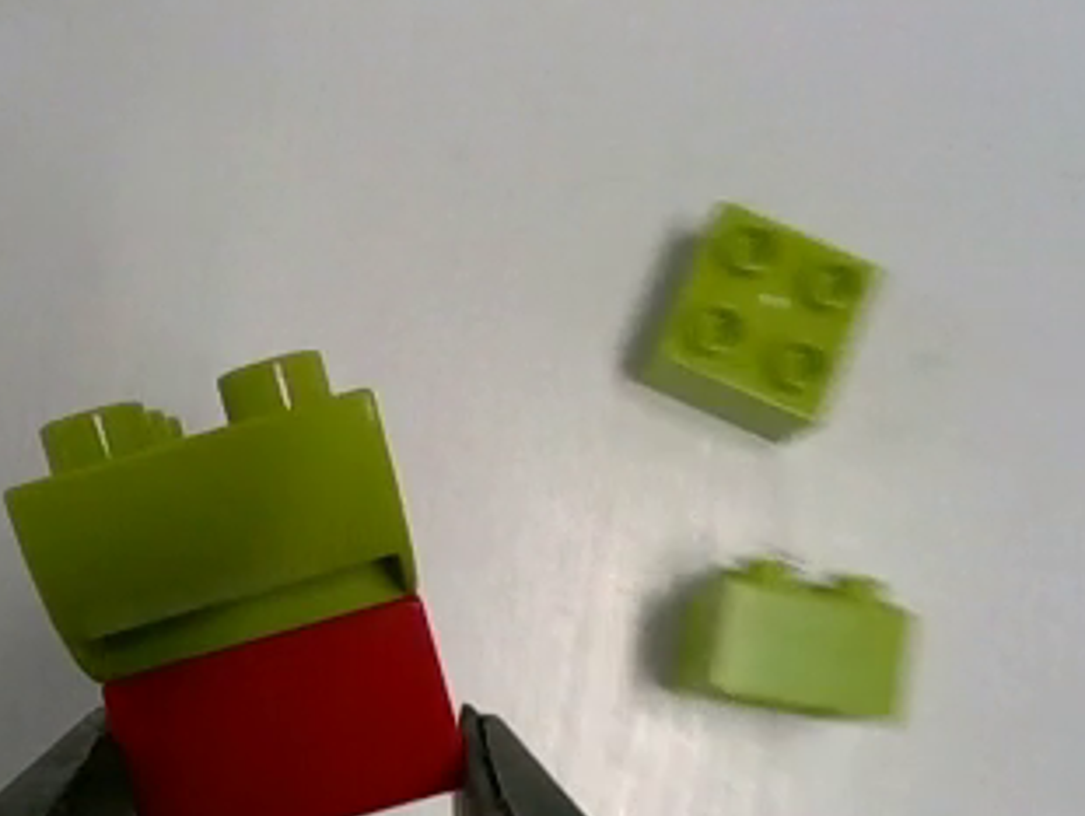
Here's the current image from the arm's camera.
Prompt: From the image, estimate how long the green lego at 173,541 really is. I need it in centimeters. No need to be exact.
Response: Best guess, 3 cm.

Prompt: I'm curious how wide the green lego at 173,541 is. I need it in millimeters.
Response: Looks like 20 mm.

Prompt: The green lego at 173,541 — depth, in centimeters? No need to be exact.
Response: 13 cm.

